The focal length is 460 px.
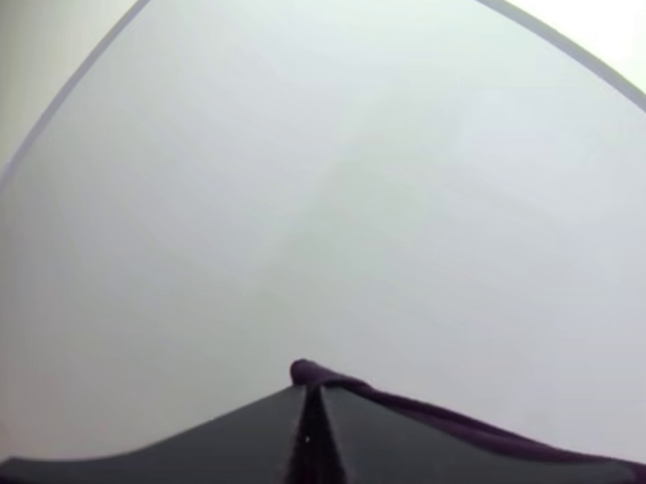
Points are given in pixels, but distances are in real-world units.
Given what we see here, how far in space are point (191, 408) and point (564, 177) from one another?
0.626 meters

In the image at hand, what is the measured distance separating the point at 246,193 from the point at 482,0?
535 mm

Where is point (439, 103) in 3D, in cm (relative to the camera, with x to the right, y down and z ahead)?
(17.4, -20.7, 65.5)

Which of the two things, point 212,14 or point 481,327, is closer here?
point 481,327

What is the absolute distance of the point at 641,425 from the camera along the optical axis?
1.773 ft

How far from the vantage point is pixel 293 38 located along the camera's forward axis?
0.690 meters

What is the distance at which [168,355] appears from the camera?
580mm

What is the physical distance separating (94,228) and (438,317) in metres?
0.502

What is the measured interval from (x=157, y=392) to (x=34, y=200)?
1.212 ft

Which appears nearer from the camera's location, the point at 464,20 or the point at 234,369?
the point at 234,369

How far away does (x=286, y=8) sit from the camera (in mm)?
706

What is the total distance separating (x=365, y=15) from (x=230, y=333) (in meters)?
0.540

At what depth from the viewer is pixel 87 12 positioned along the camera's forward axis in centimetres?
72.6

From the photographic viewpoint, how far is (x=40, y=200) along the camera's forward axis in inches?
25.07

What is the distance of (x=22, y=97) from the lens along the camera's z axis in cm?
68.7

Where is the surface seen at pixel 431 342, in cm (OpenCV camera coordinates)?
(14.2, 12.9, 58.0)

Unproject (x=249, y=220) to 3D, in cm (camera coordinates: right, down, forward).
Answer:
(-10.0, -3.0, 62.2)

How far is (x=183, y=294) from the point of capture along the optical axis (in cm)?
60.0

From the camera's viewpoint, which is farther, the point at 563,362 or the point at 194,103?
the point at 194,103

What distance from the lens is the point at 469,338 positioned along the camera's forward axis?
0.580m

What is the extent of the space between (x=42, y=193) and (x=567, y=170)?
2.674ft
